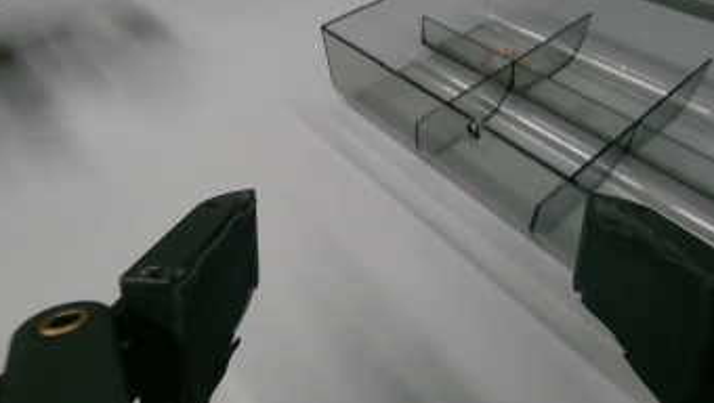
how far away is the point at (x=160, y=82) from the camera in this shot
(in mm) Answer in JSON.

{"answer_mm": 269}

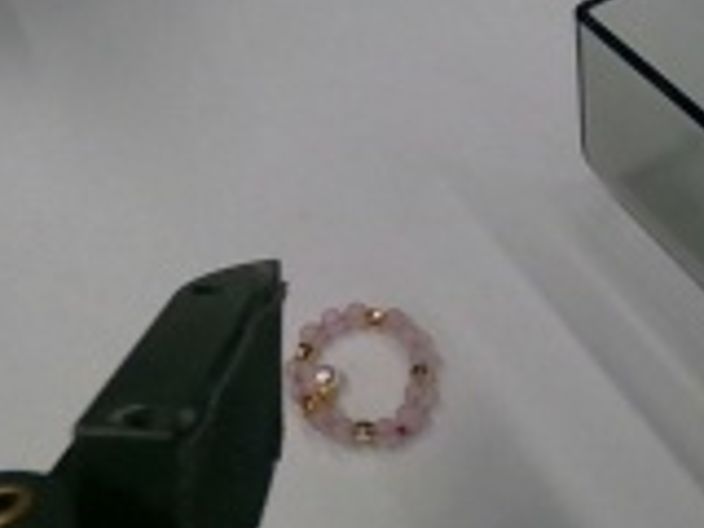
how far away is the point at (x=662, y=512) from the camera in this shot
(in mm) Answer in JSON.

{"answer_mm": 144}

